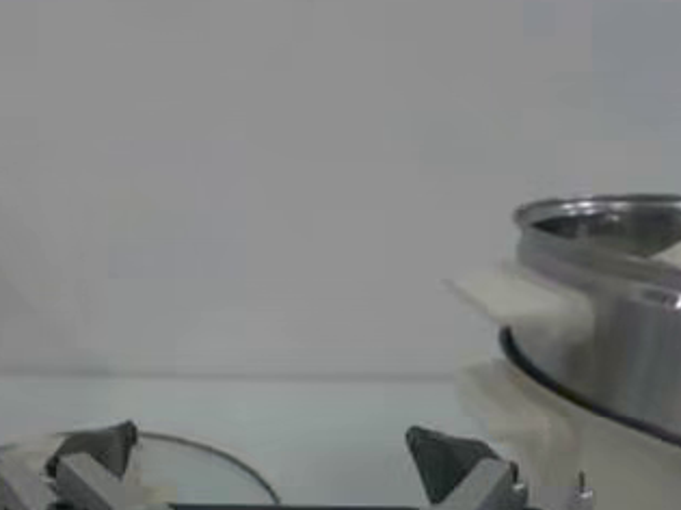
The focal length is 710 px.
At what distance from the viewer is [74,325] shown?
2.301 ft

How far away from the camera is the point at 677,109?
0.72 meters

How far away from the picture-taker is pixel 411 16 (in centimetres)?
67.5

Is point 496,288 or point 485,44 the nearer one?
point 496,288

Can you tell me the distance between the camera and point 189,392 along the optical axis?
2.234 ft

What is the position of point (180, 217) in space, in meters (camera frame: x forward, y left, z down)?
(0.690, 0.159, -0.037)

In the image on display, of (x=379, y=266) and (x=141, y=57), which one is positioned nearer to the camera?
(x=141, y=57)

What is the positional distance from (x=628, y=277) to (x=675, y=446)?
7.0cm

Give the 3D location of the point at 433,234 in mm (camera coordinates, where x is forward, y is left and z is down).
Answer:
(718, -89, -20)

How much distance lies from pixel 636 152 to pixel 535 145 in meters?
0.10

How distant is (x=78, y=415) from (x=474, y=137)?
453 mm

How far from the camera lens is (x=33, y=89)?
2.136 feet

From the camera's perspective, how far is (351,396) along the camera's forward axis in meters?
0.69

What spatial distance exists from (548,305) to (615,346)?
0.03m

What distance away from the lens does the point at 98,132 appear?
665 mm

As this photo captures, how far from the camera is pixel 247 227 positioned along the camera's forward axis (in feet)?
2.29

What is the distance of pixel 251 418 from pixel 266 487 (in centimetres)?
11.8

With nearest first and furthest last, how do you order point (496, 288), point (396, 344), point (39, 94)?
point (496, 288) < point (39, 94) < point (396, 344)

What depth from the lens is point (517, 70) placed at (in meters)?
0.69

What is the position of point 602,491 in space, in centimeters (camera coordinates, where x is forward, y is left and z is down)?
(33.5, -11.7, 10.7)

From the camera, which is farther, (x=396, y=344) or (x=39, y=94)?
(x=396, y=344)

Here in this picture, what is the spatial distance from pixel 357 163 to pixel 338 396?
0.23m

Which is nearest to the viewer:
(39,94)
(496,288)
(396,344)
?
(496,288)
